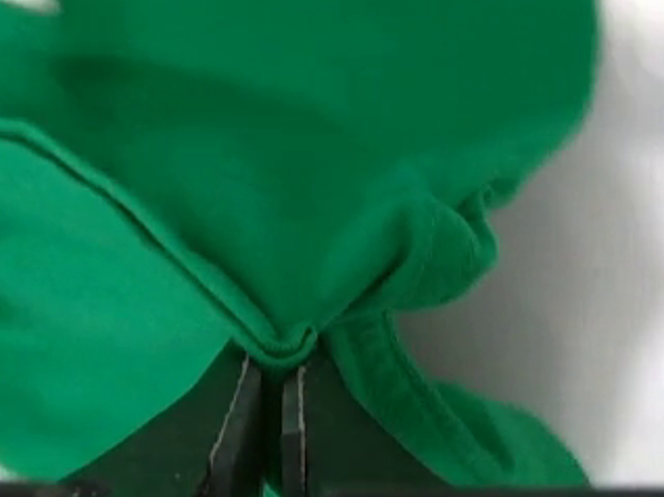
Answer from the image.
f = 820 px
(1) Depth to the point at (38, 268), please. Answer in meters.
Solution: 0.203
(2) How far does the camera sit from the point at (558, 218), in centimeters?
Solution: 22.8
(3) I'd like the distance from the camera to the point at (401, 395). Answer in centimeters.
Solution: 16.1
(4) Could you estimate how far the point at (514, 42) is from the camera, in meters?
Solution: 0.208
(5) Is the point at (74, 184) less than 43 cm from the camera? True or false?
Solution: True.
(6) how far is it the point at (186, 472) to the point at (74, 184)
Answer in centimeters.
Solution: 11.9
